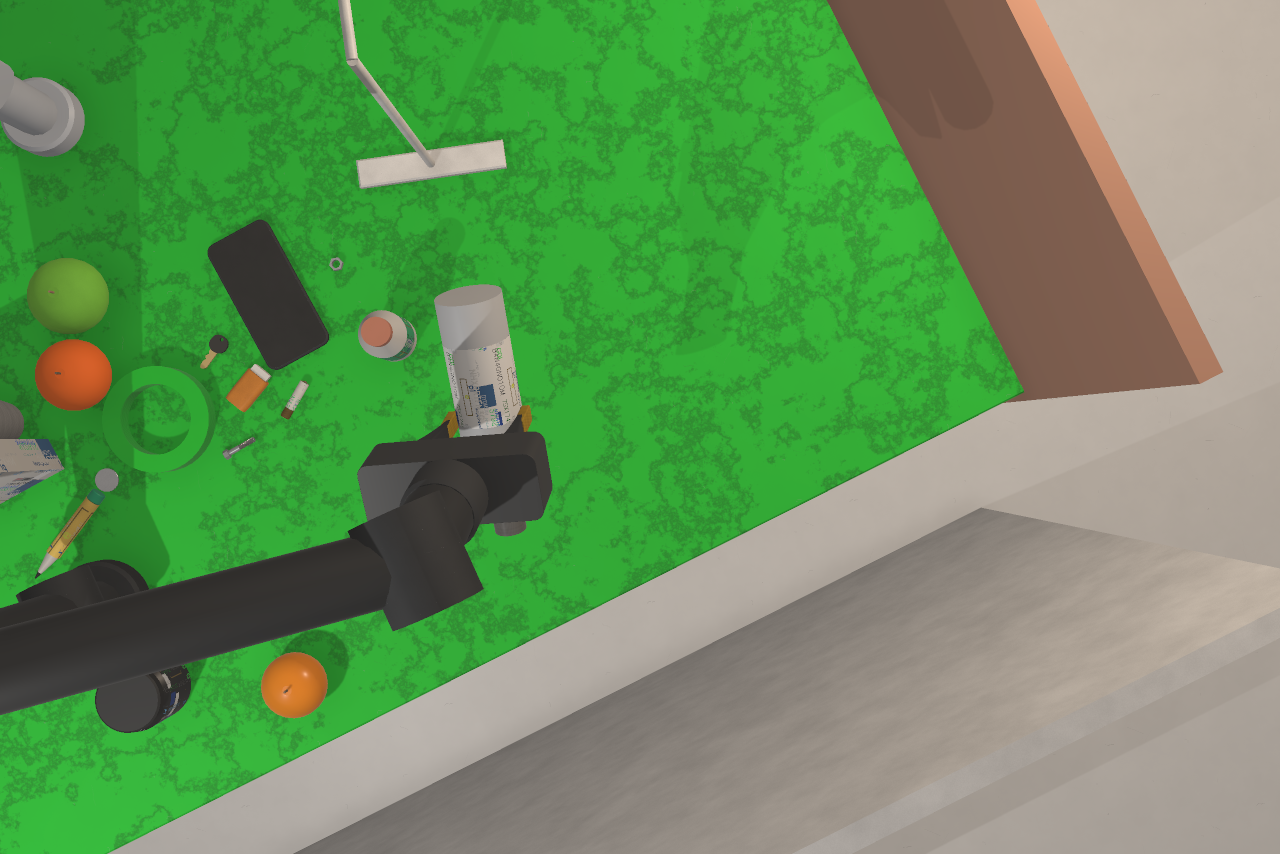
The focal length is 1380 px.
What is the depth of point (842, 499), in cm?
210.9
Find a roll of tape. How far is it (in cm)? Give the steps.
Position in the image: (122, 406)
Edges: (102, 419), (215, 419)
Span in the image = 215 − 102 = 113 px
Physical span ≈ 12.1 cm
Distance from the camera = focal length × physical span ÷ span in the image = 1380 × 12.1 ÷ 113 = 147.8 cm
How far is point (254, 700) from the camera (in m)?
1.502
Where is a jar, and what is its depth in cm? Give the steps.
Position in the image: (143, 700)
Edges: (99, 715), (190, 690)
Span in the image = √((190 − 99)² + (715 − 690)²) = 94 px
Physical span ≈ 9.7 cm
Distance from the camera = focal length × physical span ÷ span in the image = 1380 × 9.7 ÷ 94 = 142.4 cm
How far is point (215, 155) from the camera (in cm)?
150.7
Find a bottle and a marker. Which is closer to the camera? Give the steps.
Bottle: pixel (480, 365), depth ≈ 120.8 cm
Marker: pixel (71, 529), depth ≈ 148.8 cm
Comparison: 120.8 < 148.8
Answer: bottle
